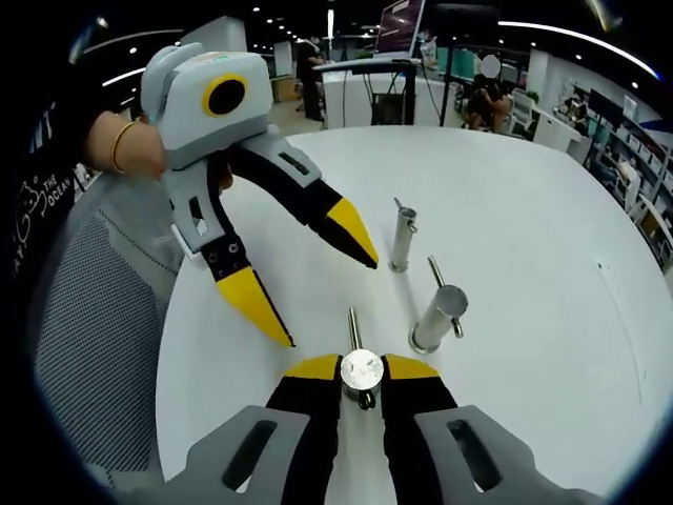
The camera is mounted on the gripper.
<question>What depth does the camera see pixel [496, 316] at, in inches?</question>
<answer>6.4 inches</answer>
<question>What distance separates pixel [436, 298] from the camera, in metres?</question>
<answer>0.109 metres</answer>
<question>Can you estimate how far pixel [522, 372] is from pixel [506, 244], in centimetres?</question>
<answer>14.8 centimetres</answer>
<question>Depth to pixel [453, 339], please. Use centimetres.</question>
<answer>15.4 centimetres</answer>
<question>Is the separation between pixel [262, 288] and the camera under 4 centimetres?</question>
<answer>No</answer>
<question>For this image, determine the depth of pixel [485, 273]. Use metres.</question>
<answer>0.191 metres</answer>
